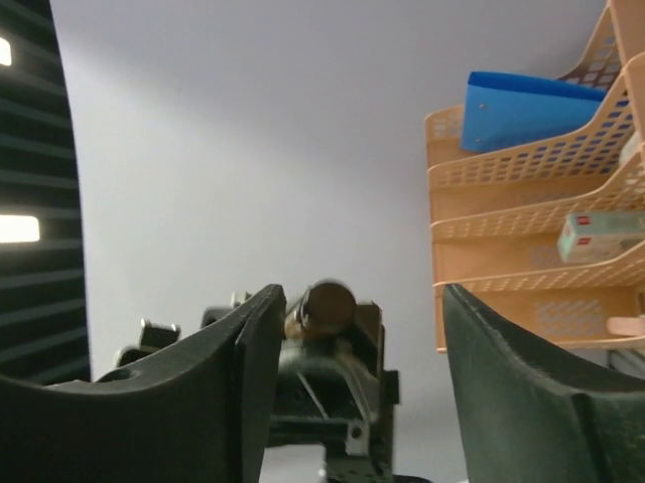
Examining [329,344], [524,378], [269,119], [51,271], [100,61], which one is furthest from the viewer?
[51,271]

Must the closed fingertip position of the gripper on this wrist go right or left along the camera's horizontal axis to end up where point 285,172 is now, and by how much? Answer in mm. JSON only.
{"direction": "left", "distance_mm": 73}

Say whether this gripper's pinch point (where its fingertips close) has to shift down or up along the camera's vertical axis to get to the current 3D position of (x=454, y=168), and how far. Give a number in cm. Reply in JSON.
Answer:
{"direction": "up", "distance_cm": 11.8}

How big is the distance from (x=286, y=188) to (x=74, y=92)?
0.434 meters

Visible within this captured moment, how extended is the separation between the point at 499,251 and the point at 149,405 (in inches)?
23.87

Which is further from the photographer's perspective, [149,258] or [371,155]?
[149,258]

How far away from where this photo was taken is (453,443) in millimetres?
698

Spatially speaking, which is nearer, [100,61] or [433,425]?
[433,425]

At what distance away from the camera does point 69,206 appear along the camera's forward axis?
91.03 inches

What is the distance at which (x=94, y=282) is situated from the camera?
0.849m

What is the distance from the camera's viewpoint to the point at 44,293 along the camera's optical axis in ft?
7.129

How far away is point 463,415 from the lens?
114 millimetres

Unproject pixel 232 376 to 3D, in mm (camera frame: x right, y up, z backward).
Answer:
(-18, -28, -92)

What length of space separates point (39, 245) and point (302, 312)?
7.829 ft

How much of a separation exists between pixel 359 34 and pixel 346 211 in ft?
0.924

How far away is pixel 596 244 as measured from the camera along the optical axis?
1.500 feet

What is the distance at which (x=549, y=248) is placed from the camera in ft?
1.892

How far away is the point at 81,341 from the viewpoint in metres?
2.338

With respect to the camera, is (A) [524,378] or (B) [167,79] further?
(B) [167,79]

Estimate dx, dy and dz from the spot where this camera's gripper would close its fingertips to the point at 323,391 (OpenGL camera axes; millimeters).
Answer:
(-14, -54, -58)

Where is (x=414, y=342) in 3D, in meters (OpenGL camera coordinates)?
(0.152, -0.166, -0.704)

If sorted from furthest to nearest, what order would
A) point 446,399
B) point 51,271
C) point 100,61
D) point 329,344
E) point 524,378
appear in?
point 51,271 > point 100,61 > point 446,399 > point 329,344 > point 524,378

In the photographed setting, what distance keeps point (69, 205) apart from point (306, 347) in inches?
98.26

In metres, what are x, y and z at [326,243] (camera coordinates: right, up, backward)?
(0.008, -0.003, -0.731)

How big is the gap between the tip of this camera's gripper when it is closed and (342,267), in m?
0.579

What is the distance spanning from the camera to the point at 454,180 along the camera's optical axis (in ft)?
2.027

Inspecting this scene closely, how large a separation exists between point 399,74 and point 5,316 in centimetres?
207.0
